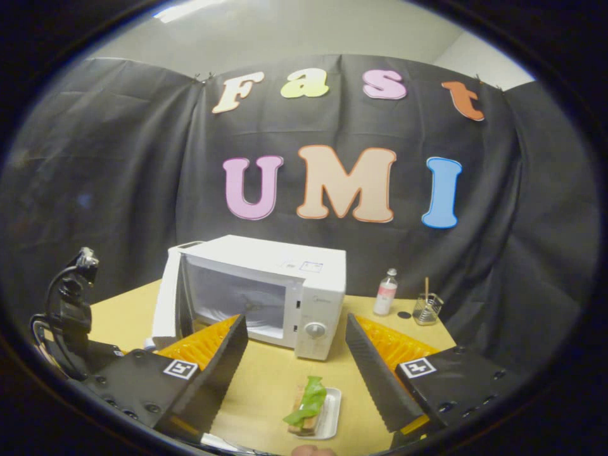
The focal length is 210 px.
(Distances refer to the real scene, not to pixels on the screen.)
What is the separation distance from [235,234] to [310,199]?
37.0 cm

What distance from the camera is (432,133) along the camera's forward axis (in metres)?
0.57

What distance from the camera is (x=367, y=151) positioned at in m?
0.66

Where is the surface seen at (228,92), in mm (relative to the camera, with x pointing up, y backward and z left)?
(772, -730, 365)

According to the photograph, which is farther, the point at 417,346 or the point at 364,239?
the point at 364,239

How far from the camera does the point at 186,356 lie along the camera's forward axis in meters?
0.07

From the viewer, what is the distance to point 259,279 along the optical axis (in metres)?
0.41

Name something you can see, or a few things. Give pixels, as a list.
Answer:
- food (307, 405)

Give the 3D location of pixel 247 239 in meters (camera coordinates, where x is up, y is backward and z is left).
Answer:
(-0.043, -0.671, 0.194)

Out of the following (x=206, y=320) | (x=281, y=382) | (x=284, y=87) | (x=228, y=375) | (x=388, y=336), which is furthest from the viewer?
(x=284, y=87)

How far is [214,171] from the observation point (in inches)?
32.14

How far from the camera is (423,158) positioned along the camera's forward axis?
60.8 cm

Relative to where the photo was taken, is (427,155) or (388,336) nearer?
(388,336)

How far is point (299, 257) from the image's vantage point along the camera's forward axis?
522mm

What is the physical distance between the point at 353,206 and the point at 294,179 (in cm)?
24.8

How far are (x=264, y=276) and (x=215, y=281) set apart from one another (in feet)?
0.94

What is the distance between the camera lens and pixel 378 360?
0.08 meters

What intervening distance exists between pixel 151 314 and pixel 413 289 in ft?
3.36
